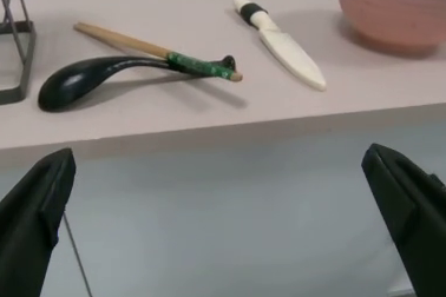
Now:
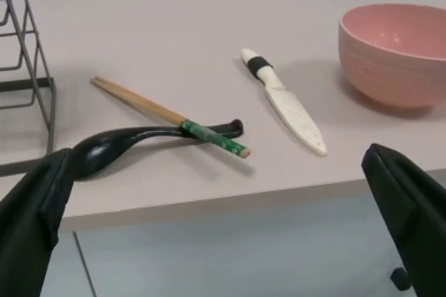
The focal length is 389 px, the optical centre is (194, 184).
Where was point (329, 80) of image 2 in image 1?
[329, 26]
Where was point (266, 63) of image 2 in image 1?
[259, 8]
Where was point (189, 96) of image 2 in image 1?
[178, 39]
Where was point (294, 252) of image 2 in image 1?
[290, 203]
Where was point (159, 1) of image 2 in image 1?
out of view
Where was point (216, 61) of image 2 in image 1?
[208, 10]
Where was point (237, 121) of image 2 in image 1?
[229, 58]
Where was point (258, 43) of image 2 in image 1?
out of view
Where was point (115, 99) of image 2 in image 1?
[98, 41]
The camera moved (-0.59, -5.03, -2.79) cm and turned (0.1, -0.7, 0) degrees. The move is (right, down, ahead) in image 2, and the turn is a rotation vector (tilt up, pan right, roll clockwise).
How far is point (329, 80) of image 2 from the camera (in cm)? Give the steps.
Match in image 1: (329, 26)
Lens distortion: small
Corrected for the turn = (329, 26) rotated by (-0.1, 0.7, 0) degrees = (334, 26)
Shift in y = 26 - 80 = -54 px
Pixels from centre = 26 - 184 = -158 px
Depth = (focal length * move down - pixels from centre * move ahead) / shift = (389 * (-5.03) - (-158) * (-2.79)) / (-54) = (-1956.67 - 440.82) / (-54) = -2397.49 / (-54) = 44.4 cm
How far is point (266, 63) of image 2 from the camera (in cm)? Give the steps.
Match in image 1: (259, 8)
Lens distortion: small
Corrected for the turn = (259, 8) rotated by (-0.1, 0.7, 0) degrees = (264, 8)
Shift in y = 8 - 63 = -55 px
Pixels from centre = 8 - 184 = -176 px
Depth = (focal length * move down - pixels from centre * move ahead) / shift = (389 * (-5.03) - (-176) * (-2.79)) / (-55) = (-1956.67 - 491.04) / (-55) = -2447.71 / (-55) = 44.5 cm
